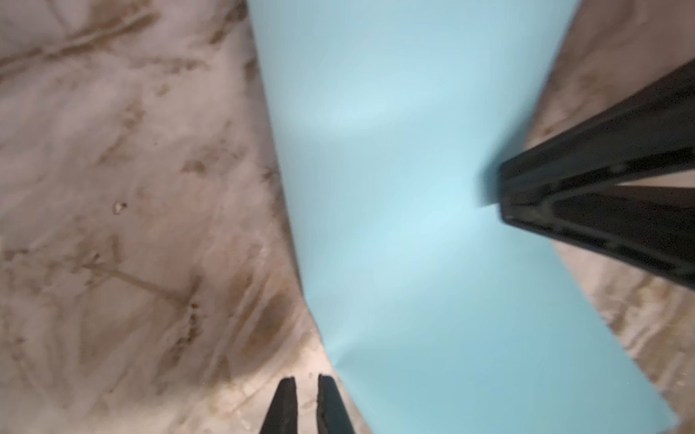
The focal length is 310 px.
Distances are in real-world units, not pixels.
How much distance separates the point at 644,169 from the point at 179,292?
13.7cm

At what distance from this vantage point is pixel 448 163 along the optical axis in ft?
0.375

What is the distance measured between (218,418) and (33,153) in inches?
3.97

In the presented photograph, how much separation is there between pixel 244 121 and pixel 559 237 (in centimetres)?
11.0

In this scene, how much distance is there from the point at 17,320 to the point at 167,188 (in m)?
0.059

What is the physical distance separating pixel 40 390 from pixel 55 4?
0.358 ft

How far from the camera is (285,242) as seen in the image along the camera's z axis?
0.345 feet

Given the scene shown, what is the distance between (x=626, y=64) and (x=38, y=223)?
220 millimetres

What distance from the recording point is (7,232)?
7.8 centimetres

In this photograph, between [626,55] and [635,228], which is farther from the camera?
[626,55]

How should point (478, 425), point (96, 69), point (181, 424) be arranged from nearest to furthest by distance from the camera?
1. point (96, 69)
2. point (181, 424)
3. point (478, 425)

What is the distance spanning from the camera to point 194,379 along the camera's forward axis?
0.102m

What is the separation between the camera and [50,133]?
3.08 inches

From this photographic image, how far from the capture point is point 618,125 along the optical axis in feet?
0.334

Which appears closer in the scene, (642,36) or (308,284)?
(308,284)

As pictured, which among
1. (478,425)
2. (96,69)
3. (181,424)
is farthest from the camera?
(478,425)

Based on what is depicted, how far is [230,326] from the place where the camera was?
0.103 m

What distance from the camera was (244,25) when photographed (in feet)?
0.300

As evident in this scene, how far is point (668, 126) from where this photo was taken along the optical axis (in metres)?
0.087

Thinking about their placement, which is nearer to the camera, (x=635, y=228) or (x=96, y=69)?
(x=96, y=69)

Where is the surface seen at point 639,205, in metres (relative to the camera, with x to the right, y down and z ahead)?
(0.093, -0.004, 0.113)

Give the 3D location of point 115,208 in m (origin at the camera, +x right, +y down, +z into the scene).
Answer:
(-0.072, -0.002, 0.086)

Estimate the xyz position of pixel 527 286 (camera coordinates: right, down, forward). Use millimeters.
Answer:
(72, 27, 137)
